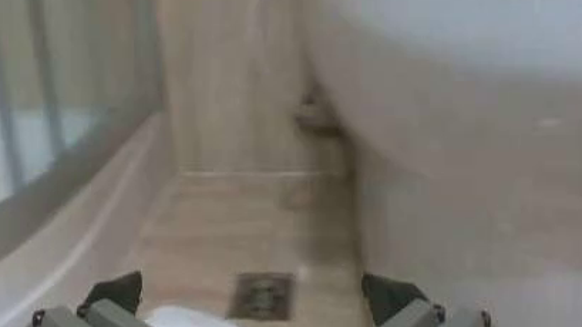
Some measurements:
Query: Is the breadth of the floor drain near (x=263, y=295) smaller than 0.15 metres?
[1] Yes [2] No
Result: 1
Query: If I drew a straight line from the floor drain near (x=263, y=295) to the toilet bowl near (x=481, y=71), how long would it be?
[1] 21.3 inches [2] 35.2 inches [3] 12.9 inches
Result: 1
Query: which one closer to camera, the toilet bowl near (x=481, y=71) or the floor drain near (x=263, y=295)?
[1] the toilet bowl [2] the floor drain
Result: 1
